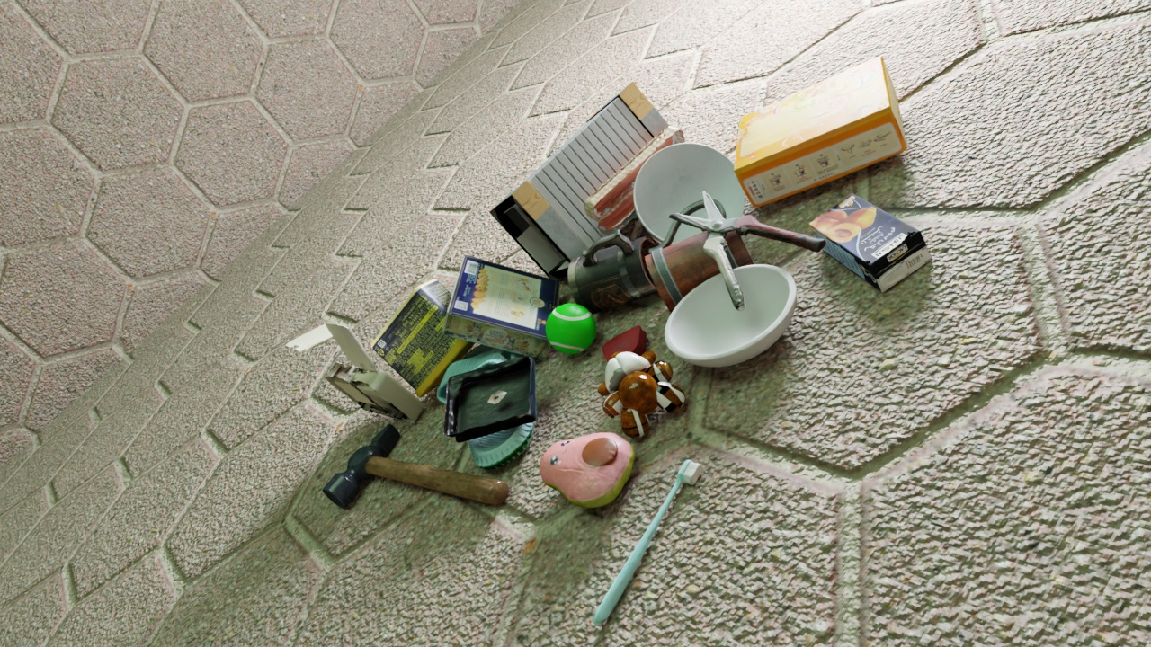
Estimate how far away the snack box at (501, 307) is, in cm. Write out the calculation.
Edge pixels: (445, 317), (551, 347)
Physical span ≈ 15.1 cm
Span in pixels = √((551 - 445)² + (347 - 317)²) = 110 px
Focal length ≈ 830 px
Distance from the camera = focal length × physical span / span in pixels = 830 × 15.1 / 110 = 113.9 cm
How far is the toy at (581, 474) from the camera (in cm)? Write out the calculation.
Edge pixels: (539, 468), (632, 468)
Physical span ≈ 9.6 cm
Span in pixels = 632 - 539 = 93 px
Distance from the camera = focal length × physical span / span in pixels = 830 × 9.6 / 93 = 85.7 cm
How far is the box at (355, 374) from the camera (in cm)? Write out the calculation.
Edge pixels: (310, 330), (415, 421)
Physical span ≈ 20.0 cm
Span in pixels = √((415 - 310)² + (421 - 330)²) = 139 px
Distance from the camera = focal length × physical span / span in pixels = 830 × 20.0 / 139 = 119.4 cm
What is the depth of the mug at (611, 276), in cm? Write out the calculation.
Edge pixels: (567, 275), (650, 246)
Physical span ≈ 11.4 cm
Span in pixels = √((650 - 567)² + (275 - 246)²) = 88 px
Distance from the camera = focal length × physical span / span in pixels = 830 × 11.4 / 88 = 107.5 cm
